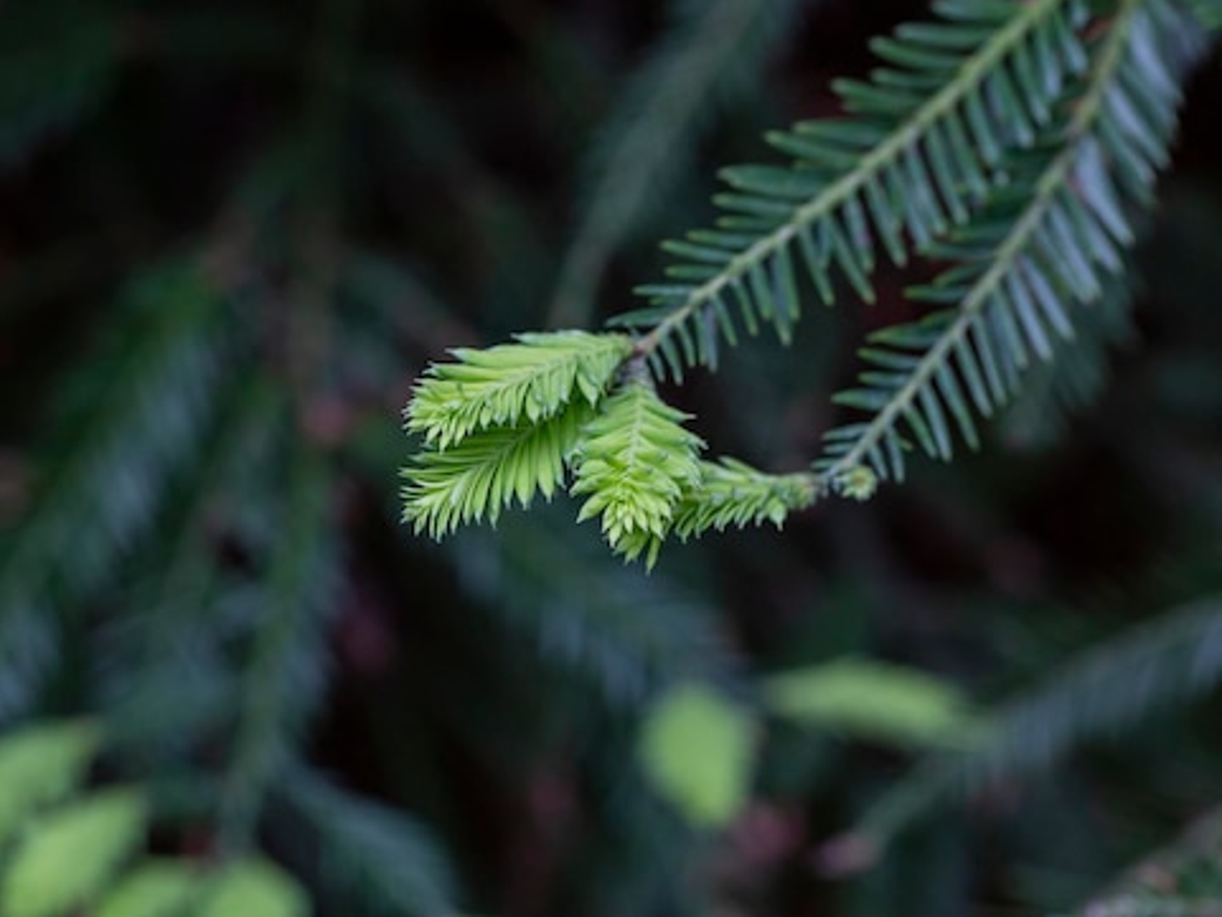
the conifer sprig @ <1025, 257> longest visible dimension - 4 in.
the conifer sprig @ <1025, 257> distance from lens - 17 in.
